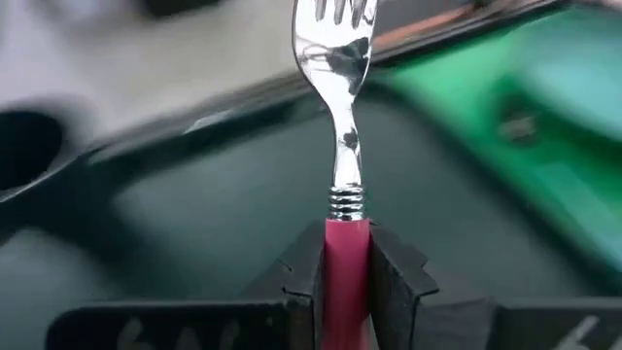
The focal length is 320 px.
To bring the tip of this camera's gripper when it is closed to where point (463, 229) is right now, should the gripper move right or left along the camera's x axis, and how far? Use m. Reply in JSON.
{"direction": "right", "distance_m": 0.118}

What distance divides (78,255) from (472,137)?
14.71 inches

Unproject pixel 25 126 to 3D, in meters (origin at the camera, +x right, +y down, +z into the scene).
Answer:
(-0.188, -0.033, 0.203)

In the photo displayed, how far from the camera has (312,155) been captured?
31.7 centimetres

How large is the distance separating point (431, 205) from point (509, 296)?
9.0 centimetres

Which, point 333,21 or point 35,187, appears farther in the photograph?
point 35,187

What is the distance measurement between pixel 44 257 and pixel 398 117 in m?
0.353

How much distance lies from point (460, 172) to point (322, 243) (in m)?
0.260

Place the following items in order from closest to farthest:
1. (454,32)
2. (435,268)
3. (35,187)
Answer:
(435,268)
(35,187)
(454,32)

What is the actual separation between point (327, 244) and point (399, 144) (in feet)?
0.857

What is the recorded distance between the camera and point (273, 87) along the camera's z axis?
353mm

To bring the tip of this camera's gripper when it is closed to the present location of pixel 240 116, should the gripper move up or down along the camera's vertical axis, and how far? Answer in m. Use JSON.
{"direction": "up", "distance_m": 0.082}

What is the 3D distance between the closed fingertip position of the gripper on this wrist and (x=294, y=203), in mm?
175

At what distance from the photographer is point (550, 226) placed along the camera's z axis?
9.93 inches

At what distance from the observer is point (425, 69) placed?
412 millimetres

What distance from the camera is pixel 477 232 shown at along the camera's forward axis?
268mm

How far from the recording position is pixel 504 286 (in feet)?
0.788

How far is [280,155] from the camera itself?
0.315 meters

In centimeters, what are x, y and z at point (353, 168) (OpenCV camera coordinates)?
(1.2, -0.3, 9.8)

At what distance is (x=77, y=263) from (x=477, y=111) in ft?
1.381

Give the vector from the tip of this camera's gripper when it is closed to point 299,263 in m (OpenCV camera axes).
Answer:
(-0.013, 0.000, -0.038)

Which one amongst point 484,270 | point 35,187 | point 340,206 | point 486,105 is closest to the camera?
point 340,206

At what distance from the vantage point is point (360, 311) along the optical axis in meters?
0.085

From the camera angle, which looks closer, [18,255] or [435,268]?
[435,268]

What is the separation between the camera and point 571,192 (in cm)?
29.6

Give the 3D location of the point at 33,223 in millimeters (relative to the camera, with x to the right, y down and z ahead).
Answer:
(-163, 26, 181)

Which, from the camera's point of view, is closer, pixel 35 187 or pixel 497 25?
pixel 35 187
